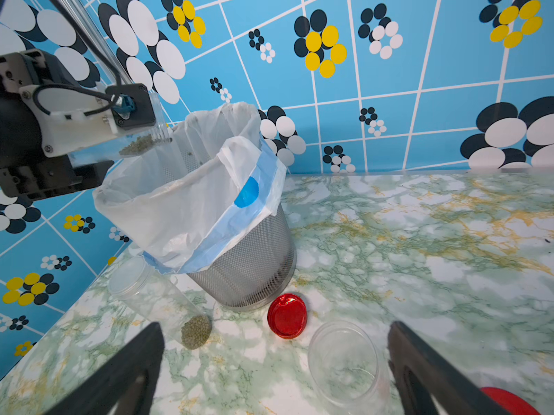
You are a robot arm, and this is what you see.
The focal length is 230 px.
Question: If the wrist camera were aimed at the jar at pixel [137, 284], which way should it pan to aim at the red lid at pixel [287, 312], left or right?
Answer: Right

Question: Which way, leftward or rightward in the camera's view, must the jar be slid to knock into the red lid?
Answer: Rightward

